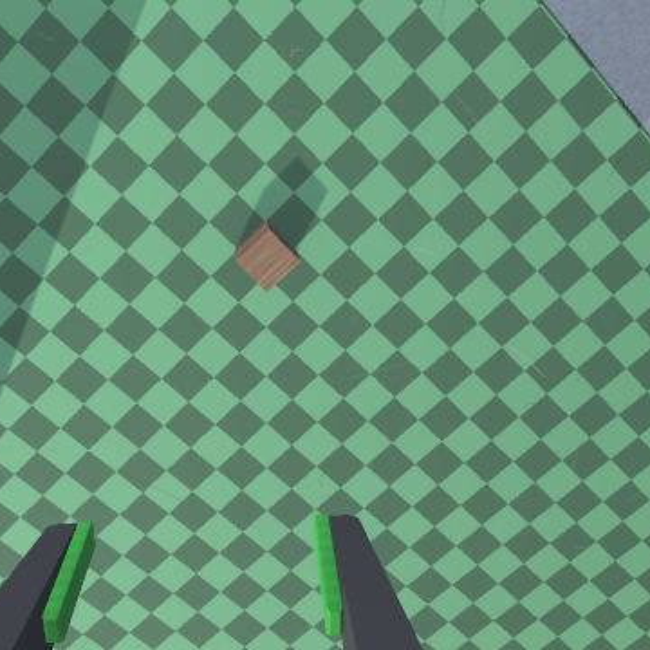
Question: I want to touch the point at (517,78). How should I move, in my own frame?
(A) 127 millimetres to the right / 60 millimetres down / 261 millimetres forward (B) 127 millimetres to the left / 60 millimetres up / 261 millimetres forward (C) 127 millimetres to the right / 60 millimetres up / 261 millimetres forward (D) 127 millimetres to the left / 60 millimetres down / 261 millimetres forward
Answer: C

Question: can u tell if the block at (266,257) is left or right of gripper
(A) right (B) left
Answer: A

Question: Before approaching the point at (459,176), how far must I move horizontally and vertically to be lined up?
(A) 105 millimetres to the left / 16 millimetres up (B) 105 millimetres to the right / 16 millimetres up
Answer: B

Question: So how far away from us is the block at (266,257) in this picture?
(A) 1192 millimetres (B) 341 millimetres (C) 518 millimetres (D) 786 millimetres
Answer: B

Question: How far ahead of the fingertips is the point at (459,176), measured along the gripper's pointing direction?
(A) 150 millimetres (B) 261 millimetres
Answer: B

